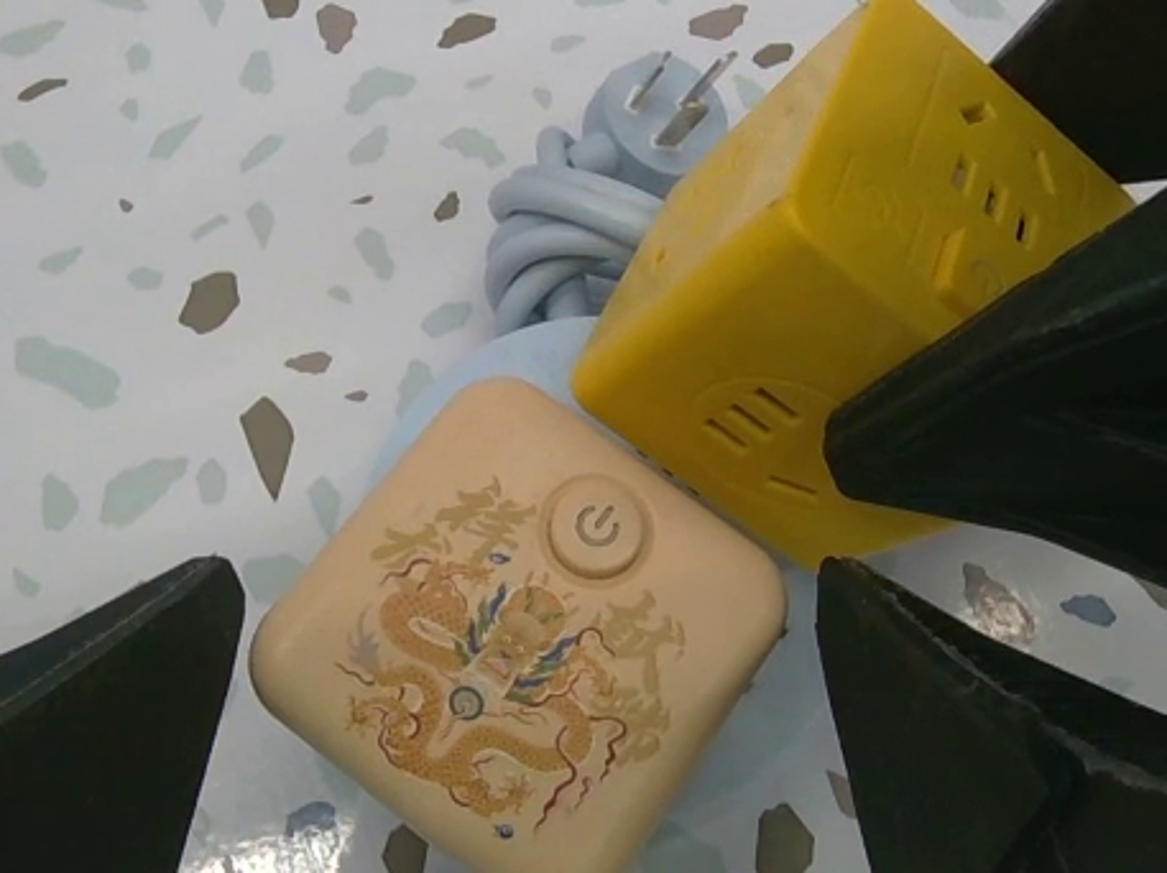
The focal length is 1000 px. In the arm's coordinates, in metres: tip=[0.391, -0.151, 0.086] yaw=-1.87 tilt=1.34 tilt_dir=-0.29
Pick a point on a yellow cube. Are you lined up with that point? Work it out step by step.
Yellow cube: at (889, 190)
Where the gripper would land if lowered straight down: (525, 580)
Gap right in the picture ≈ 0.050 m
Gap up in the picture ≈ 0.039 m
Picture right, in the arm's axes = (cos(yaw), sin(yaw)) = (cos(-1.87), sin(-1.87)) = (-0.295, -0.956)
Picture up, in the arm's axes = (-sin(yaw), cos(yaw)) = (0.956, -0.295)
Move = gap right × picture right + gap up × picture up = 0.050 × (-0.295, -0.956) + 0.039 × (0.956, -0.295) = (0.023, -0.059) m
Target = tip + move = (0.391, -0.151) + (0.023, -0.059) = (0.414, -0.210) m
Length of the move = √(0.023² + (-0.059)²) = 0.063 m
Lined up (within 0.02 m)? 0.063 ≥ 0.02, so no
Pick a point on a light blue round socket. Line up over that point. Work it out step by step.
Light blue round socket: at (777, 726)
Where the gripper would land if lowered straight down: (525, 580)
Gap right in the picture ≈ 0.050 m
Gap up in the picture ≈ -0.006 m
Picture right, in the arm's axes = (cos(yaw), sin(yaw)) = (cos(-1.87), sin(-1.87)) = (-0.295, -0.956)
Picture up, in the arm's axes = (-sin(yaw), cos(yaw)) = (0.956, -0.295)
Move = gap right × picture right + gap up × picture up = 0.050 × (-0.295, -0.956) + (-0.006) × (0.956, -0.295) = (-0.020, -0.046) m
Target = tip + move = (0.391, -0.151) + (-0.020, -0.046) = (0.371, -0.197) m
Length of the move = √((-0.020)² + (-0.046)²) = 0.050 m
Already lined up (within 0.02 m)? 0.050 ≥ 0.02, so no
